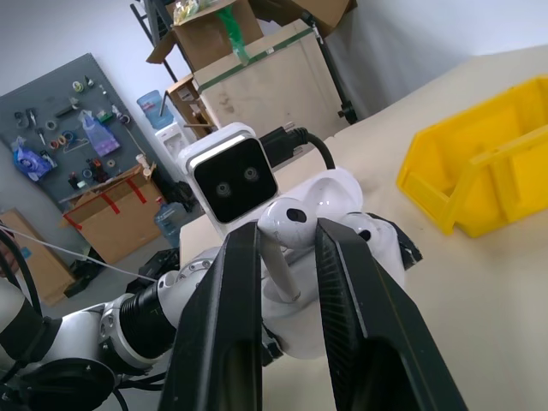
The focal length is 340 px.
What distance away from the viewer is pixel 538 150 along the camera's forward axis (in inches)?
11.33

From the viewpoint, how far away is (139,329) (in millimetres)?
268

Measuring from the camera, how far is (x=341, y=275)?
0.229ft

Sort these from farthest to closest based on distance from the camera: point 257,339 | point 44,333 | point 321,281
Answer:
point 44,333
point 321,281
point 257,339

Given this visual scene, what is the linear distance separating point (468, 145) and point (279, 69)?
0.726m

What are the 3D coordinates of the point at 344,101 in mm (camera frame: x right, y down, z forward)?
(237, -323, 1057)

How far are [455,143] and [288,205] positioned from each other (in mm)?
368

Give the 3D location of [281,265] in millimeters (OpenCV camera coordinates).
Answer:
(4, 20, 111)

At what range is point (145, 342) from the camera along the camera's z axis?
0.880 ft

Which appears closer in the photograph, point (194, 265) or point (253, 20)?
point (194, 265)

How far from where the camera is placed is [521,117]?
0.389 metres

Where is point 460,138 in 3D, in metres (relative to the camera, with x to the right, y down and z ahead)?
(0.224, -0.077, 0.393)

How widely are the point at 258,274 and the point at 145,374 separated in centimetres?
27.0

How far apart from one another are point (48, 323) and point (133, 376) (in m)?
0.083

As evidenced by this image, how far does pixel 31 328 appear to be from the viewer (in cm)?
25.9

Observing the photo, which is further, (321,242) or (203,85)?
(203,85)

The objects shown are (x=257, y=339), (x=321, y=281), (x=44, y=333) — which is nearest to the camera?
(x=257, y=339)

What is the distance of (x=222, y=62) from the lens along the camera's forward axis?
958 millimetres

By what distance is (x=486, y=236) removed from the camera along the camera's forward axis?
0.307 meters

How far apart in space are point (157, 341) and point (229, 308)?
24.1 cm

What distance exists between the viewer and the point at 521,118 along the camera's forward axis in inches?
15.33

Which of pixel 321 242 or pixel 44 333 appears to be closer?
pixel 321 242
